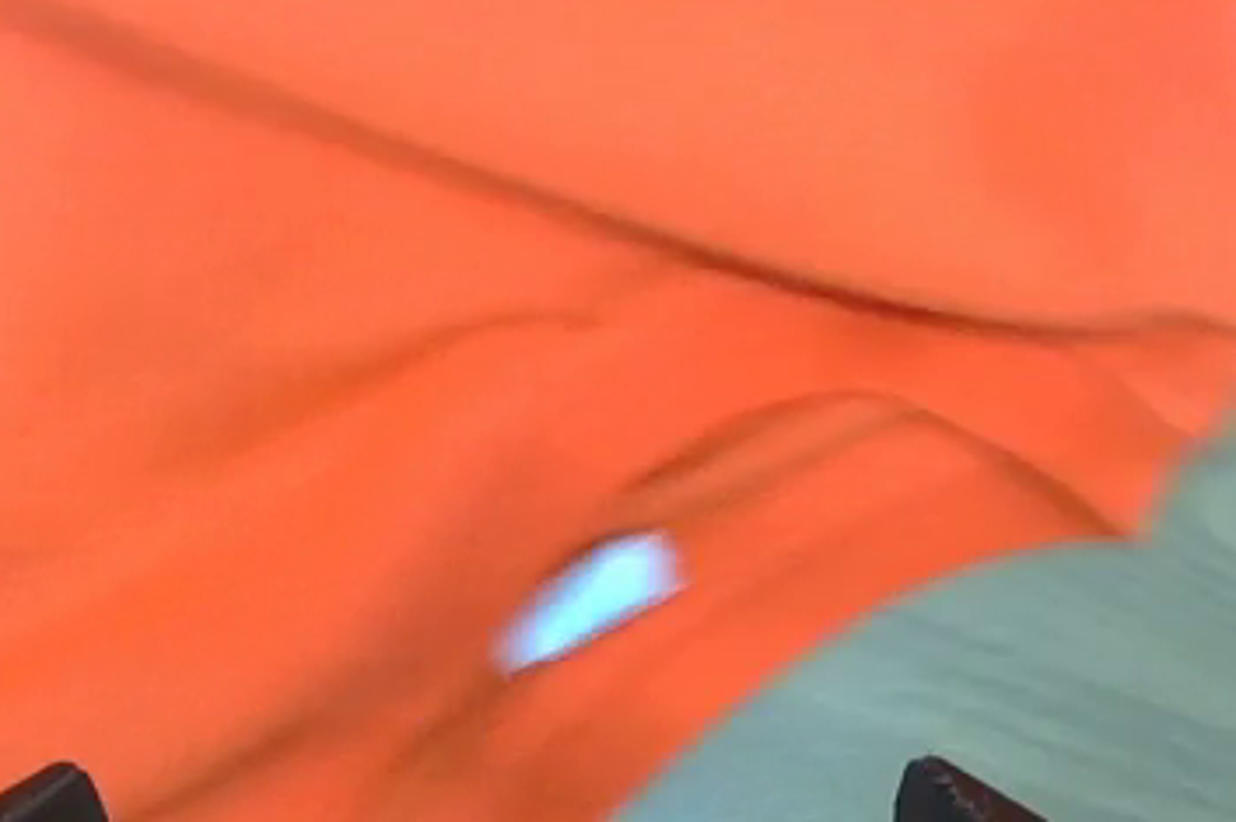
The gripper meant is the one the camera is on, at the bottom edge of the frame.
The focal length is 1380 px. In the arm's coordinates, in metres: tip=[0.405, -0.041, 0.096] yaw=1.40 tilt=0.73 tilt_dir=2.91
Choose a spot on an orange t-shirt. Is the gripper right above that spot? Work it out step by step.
Orange t-shirt: at (71, 257)
Spot straight below the gripper: (480, 657)
Offset right in the image ≈ -0.064 m
Offset up in the image ≈ 0.066 m
Image right, in the arm's axes = (cos(yaw), sin(yaw)) = (cos(1.40), sin(1.40)) = (0.170, 0.985)
Image up, in the arm's axes = (-sin(yaw), cos(yaw)) = (-0.985, 0.170)
Move = offset right * image right + offset up * image up = -0.064 * (0.170, 0.985) + 0.066 * (-0.985, 0.170) = (-0.076, -0.052) m
Target = tip + move = (0.405, -0.041) + (-0.076, -0.052) = (0.329, -0.093) m
Length of the move = sqrt((-0.076)^2 + (-0.052)^2) = 0.092 m
Lined up (within 0.02 m)? 0.092 >= 0.02, so no
